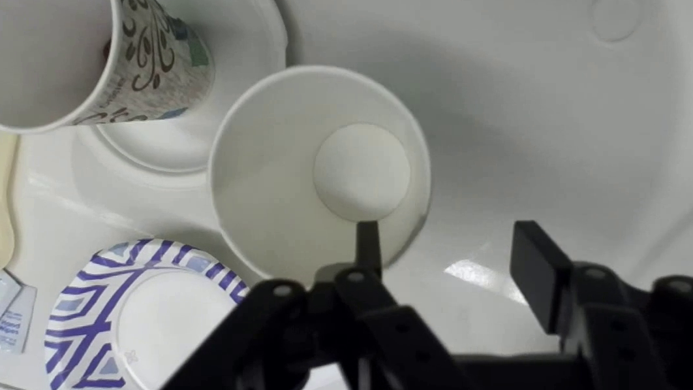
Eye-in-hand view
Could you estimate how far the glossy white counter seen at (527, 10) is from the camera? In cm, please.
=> ~27.2 cm
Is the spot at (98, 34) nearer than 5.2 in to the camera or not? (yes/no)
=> no
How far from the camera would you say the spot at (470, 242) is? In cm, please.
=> ~29.2 cm
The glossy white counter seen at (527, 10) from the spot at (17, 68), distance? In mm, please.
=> ~271 mm
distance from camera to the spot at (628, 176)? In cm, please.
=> ~27.2 cm
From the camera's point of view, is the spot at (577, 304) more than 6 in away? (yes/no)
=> no
